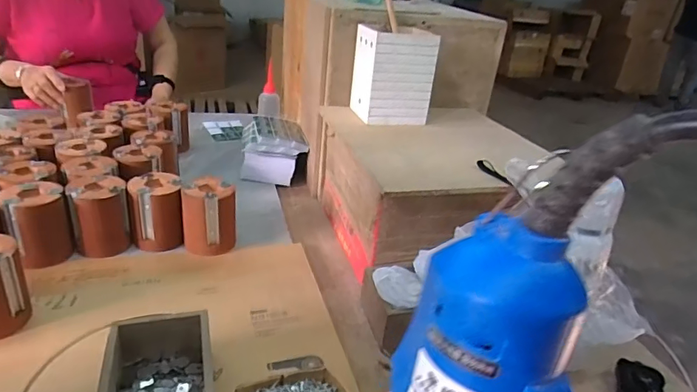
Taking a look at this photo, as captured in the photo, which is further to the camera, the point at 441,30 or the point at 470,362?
the point at 441,30

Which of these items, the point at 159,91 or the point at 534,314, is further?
the point at 159,91

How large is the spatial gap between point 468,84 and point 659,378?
1.829ft

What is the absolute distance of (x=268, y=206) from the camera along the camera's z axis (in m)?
0.862

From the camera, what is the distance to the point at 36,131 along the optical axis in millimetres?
829

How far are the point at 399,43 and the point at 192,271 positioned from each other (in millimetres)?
464

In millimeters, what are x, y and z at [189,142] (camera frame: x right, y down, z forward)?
(-365, -122, 1077)

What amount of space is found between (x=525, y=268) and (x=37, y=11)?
1.412 meters

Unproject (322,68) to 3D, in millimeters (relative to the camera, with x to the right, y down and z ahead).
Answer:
(-47, -226, 837)

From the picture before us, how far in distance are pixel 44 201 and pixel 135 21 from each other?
896 millimetres

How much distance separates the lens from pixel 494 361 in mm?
118

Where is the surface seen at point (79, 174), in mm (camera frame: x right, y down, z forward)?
(-407, -33, 713)

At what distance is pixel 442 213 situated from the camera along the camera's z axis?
637 mm

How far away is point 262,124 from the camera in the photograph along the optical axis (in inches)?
39.01

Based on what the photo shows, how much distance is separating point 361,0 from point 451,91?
0.777ft

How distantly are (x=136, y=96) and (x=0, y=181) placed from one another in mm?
773

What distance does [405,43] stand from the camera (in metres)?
0.728

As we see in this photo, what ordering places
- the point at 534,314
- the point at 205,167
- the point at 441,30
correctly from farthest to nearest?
the point at 205,167 → the point at 441,30 → the point at 534,314

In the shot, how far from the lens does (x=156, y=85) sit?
54.86 inches

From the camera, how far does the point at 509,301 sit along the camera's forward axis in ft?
0.383

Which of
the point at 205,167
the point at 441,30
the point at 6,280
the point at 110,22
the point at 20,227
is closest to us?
the point at 6,280

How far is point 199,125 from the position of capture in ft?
3.928
